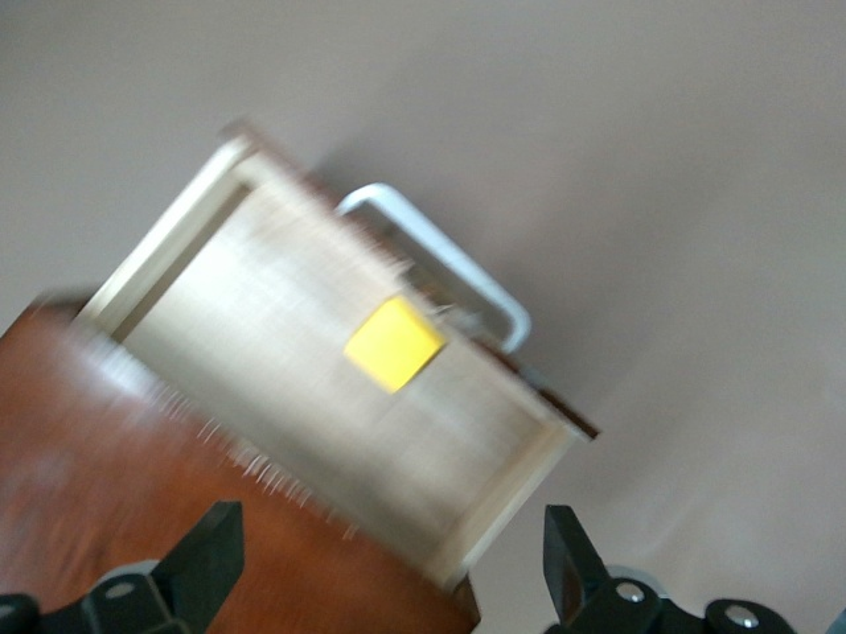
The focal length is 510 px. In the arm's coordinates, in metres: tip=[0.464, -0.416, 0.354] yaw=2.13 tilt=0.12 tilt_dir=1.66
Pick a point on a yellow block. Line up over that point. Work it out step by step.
Yellow block: pixel (391, 346)
Where the gripper would land: (381, 364)
Error right in the picture: about 0.008 m
Error up in the picture: about 0.014 m
Picture right, in the arm's axes = (cos(yaw), sin(yaw)) = (cos(2.13), sin(2.13)) = (-0.531, 0.848)
Picture up, in the arm's axes = (-sin(yaw), cos(yaw)) = (-0.848, -0.531)
Move = error right * picture right + error up * picture up = 0.008 * (-0.531, 0.848) + 0.014 * (-0.848, -0.531) = (-0.016, -0.001) m
New position = tip + move = (0.464, -0.416) + (-0.016, -0.001) = (0.448, -0.417) m
Length of the move = sqrt((-0.016)^2 + (-0.001)^2) = 0.016 m
Lined up already (within 0.02 m)? 0.016 < 0.02, so yes
